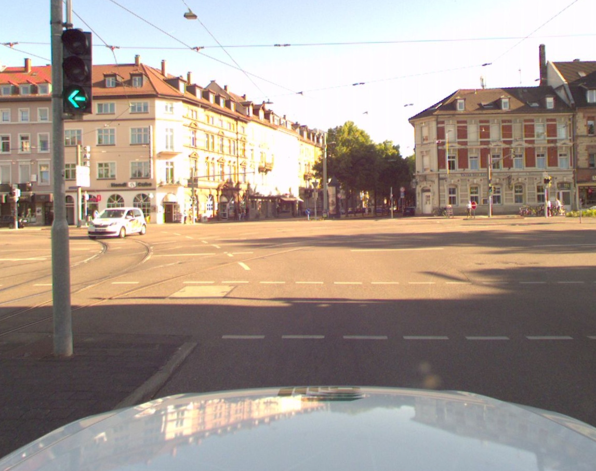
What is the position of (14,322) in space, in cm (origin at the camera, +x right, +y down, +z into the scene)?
(-352, 105, 653)

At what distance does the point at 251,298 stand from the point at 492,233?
1664 centimetres

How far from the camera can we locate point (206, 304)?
7.41 meters

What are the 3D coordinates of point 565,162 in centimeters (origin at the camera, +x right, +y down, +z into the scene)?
(3015, -812, 5522)

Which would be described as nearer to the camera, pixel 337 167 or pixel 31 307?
pixel 31 307

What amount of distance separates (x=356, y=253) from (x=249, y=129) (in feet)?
210

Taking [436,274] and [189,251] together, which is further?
[189,251]

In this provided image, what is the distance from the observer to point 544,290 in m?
8.37

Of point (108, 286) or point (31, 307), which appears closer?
point (31, 307)

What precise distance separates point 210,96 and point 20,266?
58.1 metres

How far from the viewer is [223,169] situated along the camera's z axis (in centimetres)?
6847

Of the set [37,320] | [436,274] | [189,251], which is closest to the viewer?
[37,320]

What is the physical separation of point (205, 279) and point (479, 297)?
4932 mm

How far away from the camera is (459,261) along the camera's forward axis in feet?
40.5

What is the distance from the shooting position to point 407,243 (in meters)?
17.4

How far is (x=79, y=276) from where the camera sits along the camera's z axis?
421 inches

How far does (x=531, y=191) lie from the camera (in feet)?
180

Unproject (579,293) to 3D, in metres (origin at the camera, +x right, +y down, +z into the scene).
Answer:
(4.53, 0.91, 8.05)

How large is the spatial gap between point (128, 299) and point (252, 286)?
81.5 inches

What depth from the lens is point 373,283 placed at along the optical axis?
938 centimetres

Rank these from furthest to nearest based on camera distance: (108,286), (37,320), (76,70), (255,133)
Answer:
1. (255,133)
2. (108,286)
3. (37,320)
4. (76,70)

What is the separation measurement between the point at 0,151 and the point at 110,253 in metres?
51.2

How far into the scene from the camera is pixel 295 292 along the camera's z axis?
838 centimetres
